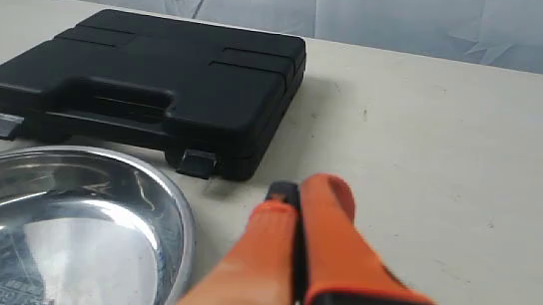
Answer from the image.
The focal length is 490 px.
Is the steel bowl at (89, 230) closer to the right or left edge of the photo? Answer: Left
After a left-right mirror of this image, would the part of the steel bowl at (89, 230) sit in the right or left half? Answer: Right
